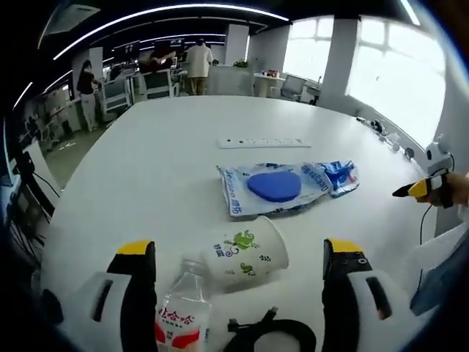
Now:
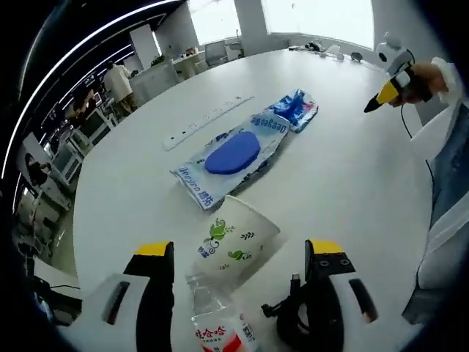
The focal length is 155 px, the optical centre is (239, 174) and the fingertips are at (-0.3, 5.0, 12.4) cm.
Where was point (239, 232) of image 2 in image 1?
[261, 251]
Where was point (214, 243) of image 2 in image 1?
[234, 249]
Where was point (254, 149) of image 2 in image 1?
[294, 191]
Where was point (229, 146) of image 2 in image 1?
[275, 176]
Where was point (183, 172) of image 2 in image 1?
[227, 174]
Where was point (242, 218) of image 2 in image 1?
[270, 242]
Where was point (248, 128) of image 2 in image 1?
[297, 171]
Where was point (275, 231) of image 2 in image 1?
[284, 265]
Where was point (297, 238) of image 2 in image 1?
[292, 282]
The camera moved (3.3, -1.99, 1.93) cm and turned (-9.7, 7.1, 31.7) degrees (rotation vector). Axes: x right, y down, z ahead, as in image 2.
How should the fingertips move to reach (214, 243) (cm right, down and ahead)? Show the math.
Same point in image 1: (234, 249)
Lens distortion: too large to triangulate
Depth ~ 13.5 cm
Right of the camera ~ -2.4 cm
Down from the camera ~ 6.5 cm
From the fingertips = (right, down, depth) - fingertips = (-2.4, 6.5, 13.5) - (-0.3, 5.0, 12.4) = (-2.1, 1.5, 1.1) cm
Between the fingers? maybe
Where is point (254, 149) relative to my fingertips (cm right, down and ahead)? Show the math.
Same point in image 1: (294, 191)
Lens distortion: too large to triangulate
Depth ~ 26.0 cm
Right of the camera = (x - centre x) * depth / focal length = (254 - 239) * 26.0 / 155 = 2.5 cm
Down from the camera = (y - centre y) * depth / focal length = (149 - 174) * 26.0 / 155 = -4.2 cm
From the fingertips = (right, down, depth) - fingertips = (2.5, -4.2, 26.0) - (-0.3, 5.0, 12.4) = (2.8, -9.2, 13.6) cm
Between the fingers? no
